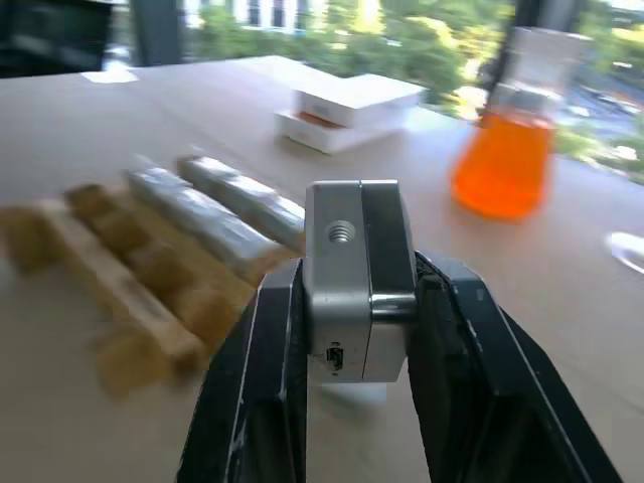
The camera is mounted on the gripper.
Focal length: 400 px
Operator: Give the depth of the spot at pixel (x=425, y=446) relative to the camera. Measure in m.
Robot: Looks like 0.074m.
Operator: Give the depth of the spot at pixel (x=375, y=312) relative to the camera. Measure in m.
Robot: Looks like 0.078m.
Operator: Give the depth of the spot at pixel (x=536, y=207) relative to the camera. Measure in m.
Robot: Looks like 0.385m.
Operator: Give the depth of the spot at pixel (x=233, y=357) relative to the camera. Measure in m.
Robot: Looks like 0.064m.
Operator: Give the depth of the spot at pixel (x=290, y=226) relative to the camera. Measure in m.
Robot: Looks like 0.263m.
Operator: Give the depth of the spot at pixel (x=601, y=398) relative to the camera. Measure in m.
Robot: Looks like 0.212m.
